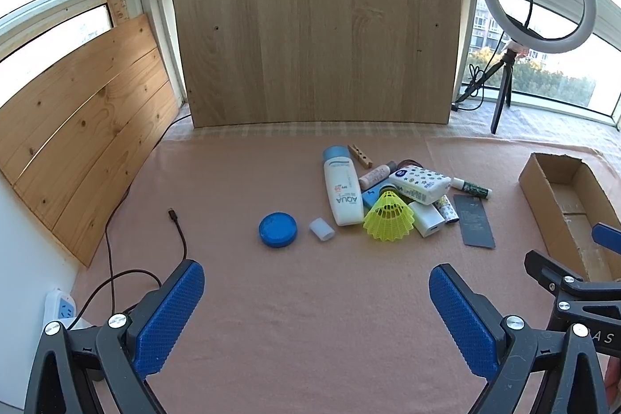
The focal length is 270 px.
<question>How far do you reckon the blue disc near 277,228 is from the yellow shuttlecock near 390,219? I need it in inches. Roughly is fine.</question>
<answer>6 inches.</answer>
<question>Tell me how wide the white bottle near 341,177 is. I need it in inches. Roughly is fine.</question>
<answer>2 inches.</answer>
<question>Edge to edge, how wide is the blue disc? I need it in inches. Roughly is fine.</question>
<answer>2 inches.</answer>
